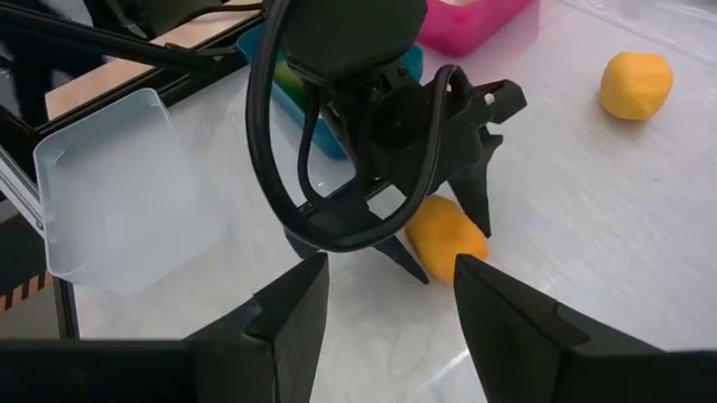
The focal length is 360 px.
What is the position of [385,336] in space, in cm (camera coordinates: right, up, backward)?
(1.9, -9.8, -26.7)

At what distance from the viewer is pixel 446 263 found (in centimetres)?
24.6

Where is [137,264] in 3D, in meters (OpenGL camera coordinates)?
(-0.209, -0.058, -0.338)

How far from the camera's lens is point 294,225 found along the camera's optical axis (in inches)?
5.45

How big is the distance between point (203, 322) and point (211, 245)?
0.07m

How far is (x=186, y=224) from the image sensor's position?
35.7 cm

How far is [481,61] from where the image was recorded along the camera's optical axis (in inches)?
16.07

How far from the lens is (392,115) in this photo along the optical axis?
18.5cm

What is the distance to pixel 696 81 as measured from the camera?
13.36 inches

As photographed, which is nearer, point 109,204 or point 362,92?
point 362,92

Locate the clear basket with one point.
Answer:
(118, 185)

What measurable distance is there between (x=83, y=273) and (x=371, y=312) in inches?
8.42

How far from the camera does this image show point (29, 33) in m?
0.34

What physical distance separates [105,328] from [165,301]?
55mm

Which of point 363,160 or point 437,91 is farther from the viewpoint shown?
point 363,160

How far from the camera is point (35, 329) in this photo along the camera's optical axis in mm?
1213

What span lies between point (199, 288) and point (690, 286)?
37.4 cm

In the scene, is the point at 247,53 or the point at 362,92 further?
the point at 247,53
